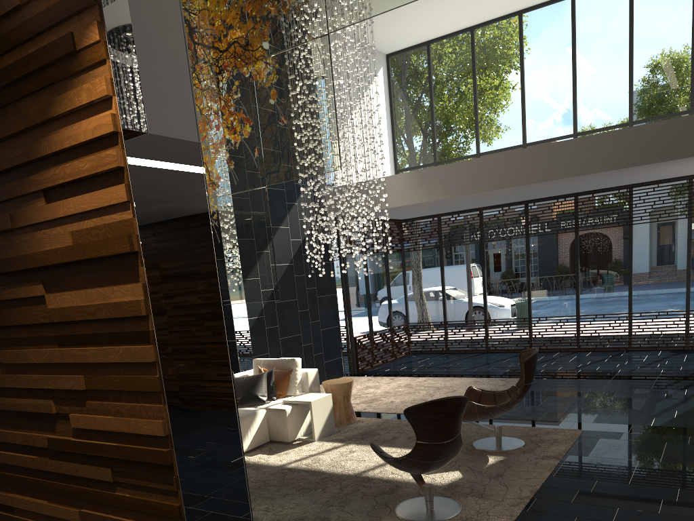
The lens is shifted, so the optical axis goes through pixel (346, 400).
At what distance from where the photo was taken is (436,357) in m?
11.8

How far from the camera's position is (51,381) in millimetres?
2087

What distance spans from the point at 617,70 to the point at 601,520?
8777 mm

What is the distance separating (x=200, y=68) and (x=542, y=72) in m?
9.15

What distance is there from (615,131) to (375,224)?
454 cm

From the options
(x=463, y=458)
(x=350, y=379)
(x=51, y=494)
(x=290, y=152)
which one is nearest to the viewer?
(x=51, y=494)

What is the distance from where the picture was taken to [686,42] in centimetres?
896

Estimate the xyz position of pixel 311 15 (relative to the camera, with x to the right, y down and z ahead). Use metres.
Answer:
(-0.16, -1.71, 2.59)

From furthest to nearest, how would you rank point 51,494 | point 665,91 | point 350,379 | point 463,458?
point 665,91 → point 350,379 → point 463,458 → point 51,494

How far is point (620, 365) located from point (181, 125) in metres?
8.73

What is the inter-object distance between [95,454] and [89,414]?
139 mm

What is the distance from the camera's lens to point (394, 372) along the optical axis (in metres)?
10.5

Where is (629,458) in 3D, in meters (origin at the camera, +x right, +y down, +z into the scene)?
(2.42, 0.49, 5.02)

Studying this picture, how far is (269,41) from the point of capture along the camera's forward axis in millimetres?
2731

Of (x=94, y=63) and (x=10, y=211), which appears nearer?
(x=94, y=63)

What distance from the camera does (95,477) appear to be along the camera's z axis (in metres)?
2.09

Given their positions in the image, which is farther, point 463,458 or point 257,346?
point 257,346

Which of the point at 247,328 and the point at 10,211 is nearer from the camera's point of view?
the point at 10,211

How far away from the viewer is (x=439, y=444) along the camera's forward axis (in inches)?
153

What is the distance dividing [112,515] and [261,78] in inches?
83.5

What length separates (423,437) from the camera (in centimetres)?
389

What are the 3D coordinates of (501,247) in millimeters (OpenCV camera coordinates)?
(2955, -2918, 11150)

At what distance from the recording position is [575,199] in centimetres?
1021
